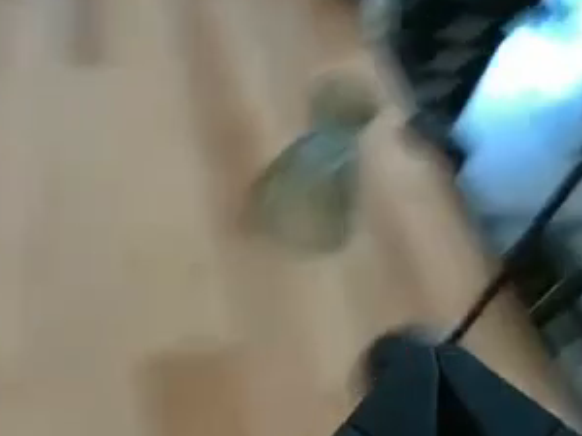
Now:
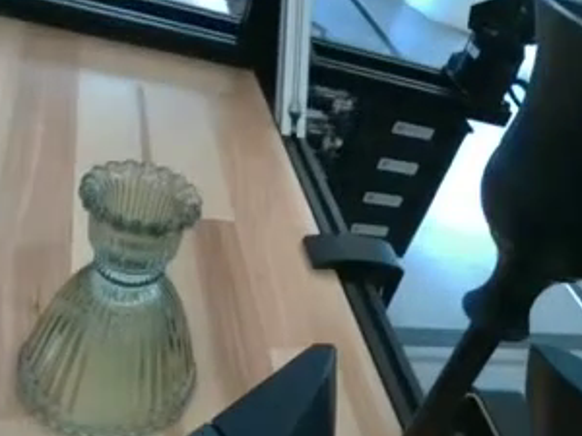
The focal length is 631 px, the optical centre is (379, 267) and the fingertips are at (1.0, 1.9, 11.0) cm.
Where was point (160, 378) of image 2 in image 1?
[339, 215]
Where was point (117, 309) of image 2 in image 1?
[321, 168]
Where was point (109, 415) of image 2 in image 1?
[310, 235]
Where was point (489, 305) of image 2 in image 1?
out of view
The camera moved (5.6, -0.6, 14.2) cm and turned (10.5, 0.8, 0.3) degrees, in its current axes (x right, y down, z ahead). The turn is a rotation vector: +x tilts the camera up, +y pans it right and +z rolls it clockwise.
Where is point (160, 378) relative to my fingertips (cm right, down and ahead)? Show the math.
Same point in image 1: (339, 215)
Lens distortion: small
Corrected for the turn = (339, 215) rotated by (-10.5, -0.8, -0.3) degrees = (330, 331)
Shift in x = 330 - 160 = 170 px
Pixels from centre = 330 - 379 = -49 px
Depth = (focal length · move right - pixels from centre · move ahead) / shift = (631 · 5.6 - (-49) · 14.2) / 170 = (3533.6 - (-695.8)) / 170 = 4229.4 / 170 = 24.9 cm
Right of the camera = (x - centre x) · depth / focal length = (160 - 379) · 24.9 / 631 = -8.6 cm
Down from the camera = (y - centre y) · depth / focal length = (378 - 267) · 24.9 / 631 = 4.4 cm
From the fingertips = (right, down, depth) - fingertips = (-8.6, 4.4, 24.9) - (1.0, 1.9, 11.0) = (-9.6, 2.5, 13.9) cm
Between the fingers? no
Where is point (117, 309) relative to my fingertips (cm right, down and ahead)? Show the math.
Same point in image 1: (321, 168)
Lens distortion: small
Corrected for the turn = (321, 168) rotated by (-10.5, -0.8, -0.3) degrees = (313, 285)
Shift in x = 313 - 117 = 196 px
Pixels from centre = 313 - 379 = -66 px
Depth = (focal length · move right - pixels from centre · move ahead) / shift = (631 · 5.6 - (-66) · 14.2) / 196 = (3533.6 - (-937.2)) / 196 = 4470.8 / 196 = 22.8 cm
Right of the camera = (x - centre x) · depth / focal length = (117 - 379) · 22.8 / 631 = -9.5 cm
Down from the camera = (y - centre y) · depth / focal length = (309 - 267) · 22.8 / 631 = 1.5 cm
From the fingertips = (right, down, depth) - fingertips = (-9.5, 1.5, 22.8) - (1.0, 1.9, 11.0) = (-10.5, -0.4, 11.8) cm
Between the fingers? no
